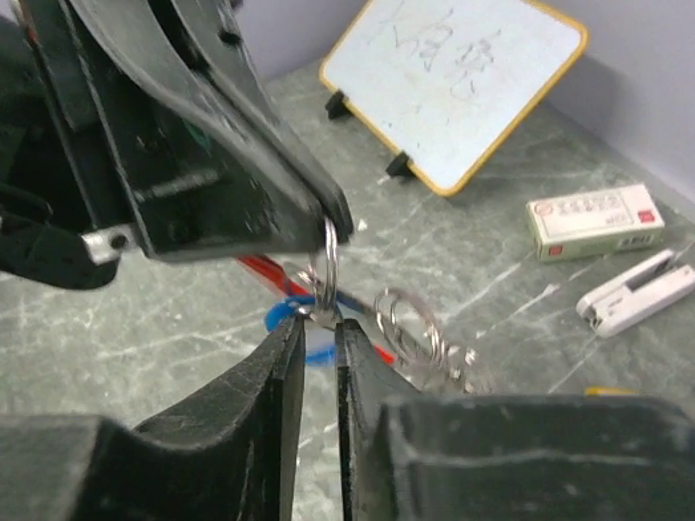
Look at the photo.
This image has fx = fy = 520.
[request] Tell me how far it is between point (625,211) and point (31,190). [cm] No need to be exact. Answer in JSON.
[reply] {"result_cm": 48}
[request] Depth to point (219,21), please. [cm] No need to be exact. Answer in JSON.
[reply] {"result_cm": 17}
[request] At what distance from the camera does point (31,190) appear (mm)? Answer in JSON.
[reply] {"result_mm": 256}
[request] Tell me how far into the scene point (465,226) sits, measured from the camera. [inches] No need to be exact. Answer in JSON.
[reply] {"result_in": 22}
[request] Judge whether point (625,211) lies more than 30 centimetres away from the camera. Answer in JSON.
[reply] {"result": true}
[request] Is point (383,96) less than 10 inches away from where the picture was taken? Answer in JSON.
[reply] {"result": false}
